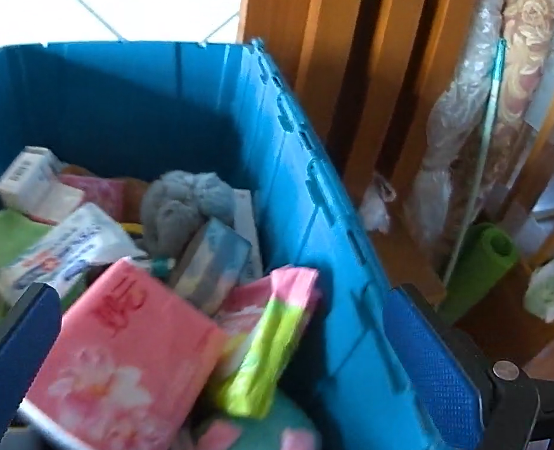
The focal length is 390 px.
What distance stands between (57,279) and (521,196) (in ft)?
4.30

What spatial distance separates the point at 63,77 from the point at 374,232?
80.8cm

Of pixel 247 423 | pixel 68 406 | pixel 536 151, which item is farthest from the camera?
pixel 536 151

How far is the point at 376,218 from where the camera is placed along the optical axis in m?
0.98

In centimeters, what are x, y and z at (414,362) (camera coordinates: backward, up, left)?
(-9.8, -3.8, -3.8)

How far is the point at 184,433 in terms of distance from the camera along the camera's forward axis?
20.9 centimetres

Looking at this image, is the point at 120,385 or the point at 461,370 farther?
the point at 120,385

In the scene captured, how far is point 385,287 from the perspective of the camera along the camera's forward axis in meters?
0.21

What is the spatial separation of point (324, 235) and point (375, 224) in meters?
0.75

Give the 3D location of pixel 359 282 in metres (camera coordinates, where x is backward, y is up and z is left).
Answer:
(-0.221, -0.034, -0.048)

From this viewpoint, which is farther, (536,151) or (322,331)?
(536,151)

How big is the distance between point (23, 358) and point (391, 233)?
3.325 feet

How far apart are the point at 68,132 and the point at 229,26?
403 mm

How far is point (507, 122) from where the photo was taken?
89.0 centimetres

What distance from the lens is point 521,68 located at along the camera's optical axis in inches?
31.09

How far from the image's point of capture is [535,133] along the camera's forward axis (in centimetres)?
99.8

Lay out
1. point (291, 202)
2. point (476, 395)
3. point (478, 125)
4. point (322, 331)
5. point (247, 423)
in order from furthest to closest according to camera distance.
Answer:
point (478, 125) → point (291, 202) → point (322, 331) → point (247, 423) → point (476, 395)

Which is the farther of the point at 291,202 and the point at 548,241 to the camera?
the point at 548,241

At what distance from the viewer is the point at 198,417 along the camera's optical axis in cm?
22.5

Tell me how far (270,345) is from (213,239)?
0.456 ft

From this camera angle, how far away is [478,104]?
2.755 ft

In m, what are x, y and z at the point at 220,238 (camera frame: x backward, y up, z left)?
(-0.341, -0.012, 0.049)

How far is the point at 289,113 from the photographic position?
0.35 m
